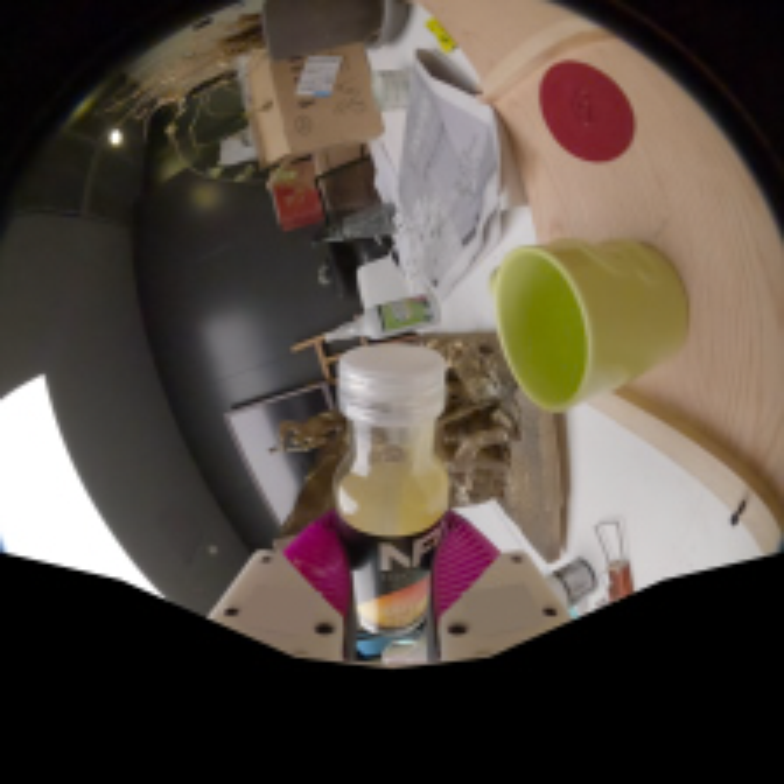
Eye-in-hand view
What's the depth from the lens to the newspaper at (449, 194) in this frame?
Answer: 33.5cm
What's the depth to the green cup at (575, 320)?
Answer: 15.5cm
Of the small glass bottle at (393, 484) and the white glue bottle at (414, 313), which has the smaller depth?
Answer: The small glass bottle
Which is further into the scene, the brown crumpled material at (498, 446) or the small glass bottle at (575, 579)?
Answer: The brown crumpled material
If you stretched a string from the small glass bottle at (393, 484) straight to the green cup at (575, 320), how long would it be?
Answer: 14.1cm
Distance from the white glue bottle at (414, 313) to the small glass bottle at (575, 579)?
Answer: 51.9cm
